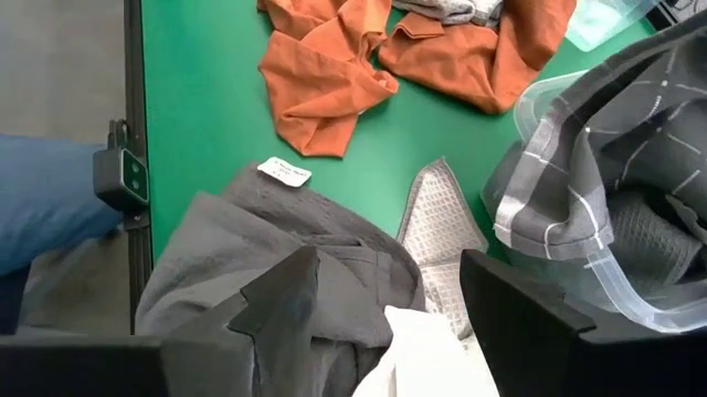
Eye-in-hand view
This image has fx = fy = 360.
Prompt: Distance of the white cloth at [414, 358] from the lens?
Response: About 27.7 centimetres

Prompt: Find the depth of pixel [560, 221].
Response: About 23.9 centimetres

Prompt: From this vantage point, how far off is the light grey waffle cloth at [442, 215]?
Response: About 37.8 centimetres

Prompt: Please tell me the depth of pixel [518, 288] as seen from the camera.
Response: About 7.6 centimetres

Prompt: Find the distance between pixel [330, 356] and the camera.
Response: About 28.6 centimetres

